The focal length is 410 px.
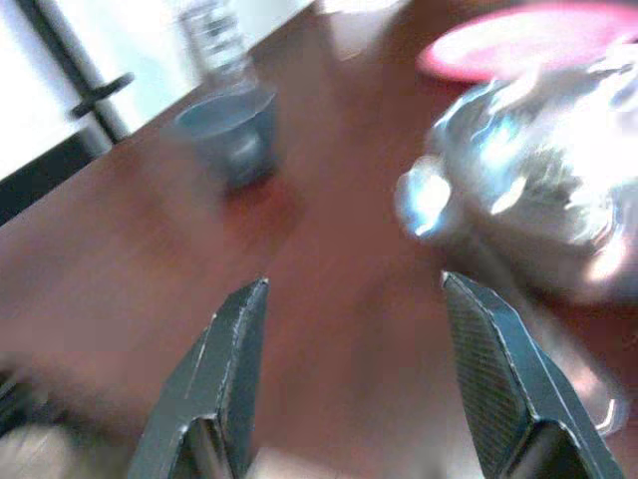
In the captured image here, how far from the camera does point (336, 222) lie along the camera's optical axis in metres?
0.30

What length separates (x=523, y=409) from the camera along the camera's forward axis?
6.8cm

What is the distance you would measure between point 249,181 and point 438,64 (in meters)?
0.26

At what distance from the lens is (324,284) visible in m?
0.26

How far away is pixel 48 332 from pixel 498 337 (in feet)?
1.03

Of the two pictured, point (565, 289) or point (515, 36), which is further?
point (515, 36)

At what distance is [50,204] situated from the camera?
46.0cm

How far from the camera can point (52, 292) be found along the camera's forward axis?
1.065ft

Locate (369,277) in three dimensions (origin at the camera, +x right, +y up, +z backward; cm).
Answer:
(2.8, -2.4, -25.1)

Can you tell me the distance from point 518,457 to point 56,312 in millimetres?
331

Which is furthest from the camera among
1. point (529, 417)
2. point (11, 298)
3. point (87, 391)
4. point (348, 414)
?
point (11, 298)

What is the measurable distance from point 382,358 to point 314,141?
0.26 m

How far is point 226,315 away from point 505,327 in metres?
0.06

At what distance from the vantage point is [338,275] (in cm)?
25.9

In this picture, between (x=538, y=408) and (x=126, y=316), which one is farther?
(x=126, y=316)

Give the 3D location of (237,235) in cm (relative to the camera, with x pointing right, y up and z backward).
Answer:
(-6.7, 0.3, -32.1)

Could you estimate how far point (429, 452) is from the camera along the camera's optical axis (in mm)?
170

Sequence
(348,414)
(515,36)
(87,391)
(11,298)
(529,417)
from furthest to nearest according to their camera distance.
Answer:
(515,36)
(11,298)
(87,391)
(348,414)
(529,417)

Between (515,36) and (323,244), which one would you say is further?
(515,36)

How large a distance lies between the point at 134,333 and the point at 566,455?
0.859 feet

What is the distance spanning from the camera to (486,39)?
1.661ft

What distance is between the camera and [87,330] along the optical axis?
280 mm

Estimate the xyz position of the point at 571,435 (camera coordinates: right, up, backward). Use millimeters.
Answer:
(38, -30, -62)
